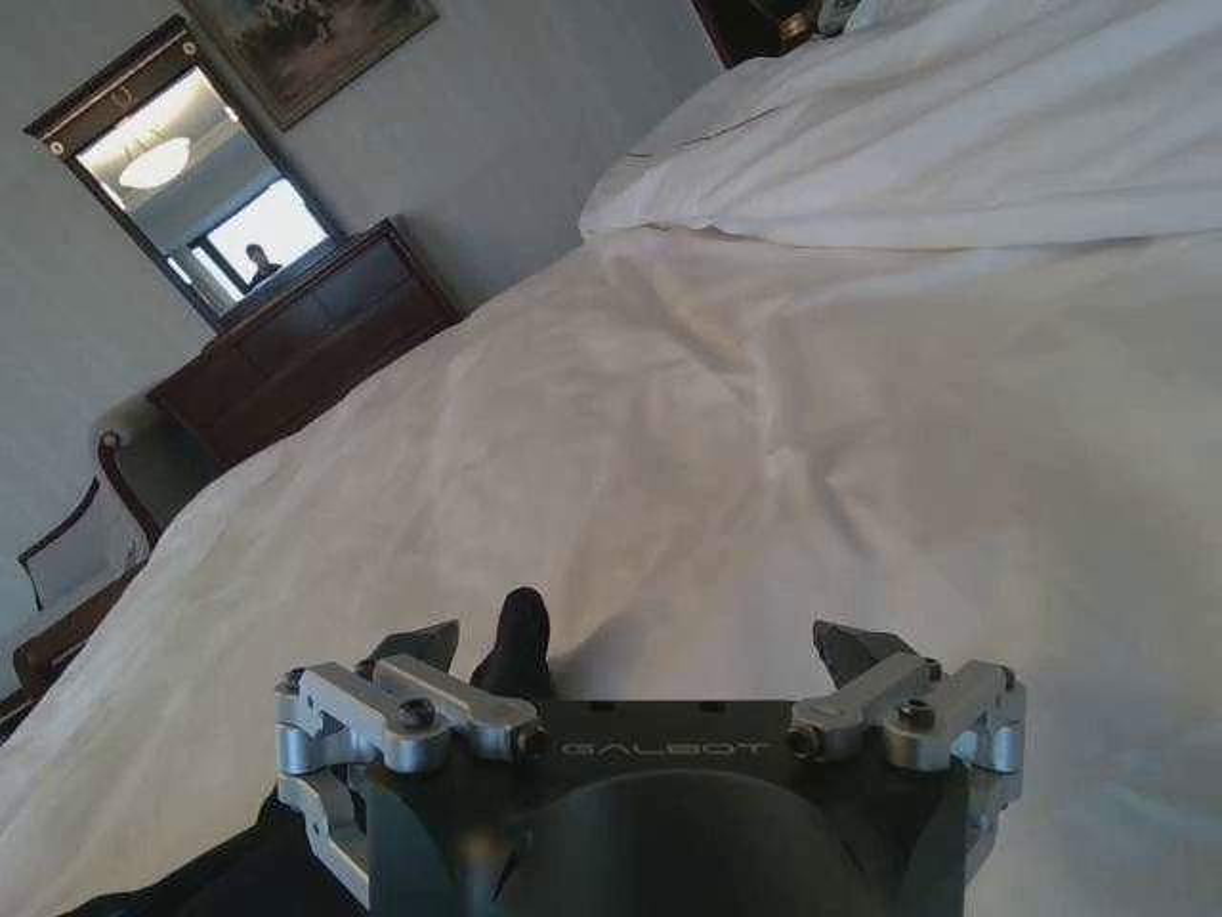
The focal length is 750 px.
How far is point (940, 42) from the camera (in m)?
0.623
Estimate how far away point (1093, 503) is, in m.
0.255
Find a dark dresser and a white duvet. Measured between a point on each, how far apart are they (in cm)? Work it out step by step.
Dark dresser: at (363, 306), depth ~ 290.8 cm
White duvet: at (722, 440), depth ~ 47.2 cm
Gap in the image plane ~ 116.7 cm
Depth gap = 290.8 - 47.2 = 243.6 cm
Total distance = sqrt(gap in the image plane**2 + depth gap**2) = sqrt(116.7**2 + 243.6**2) = 270.1 cm
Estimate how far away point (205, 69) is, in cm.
292.5
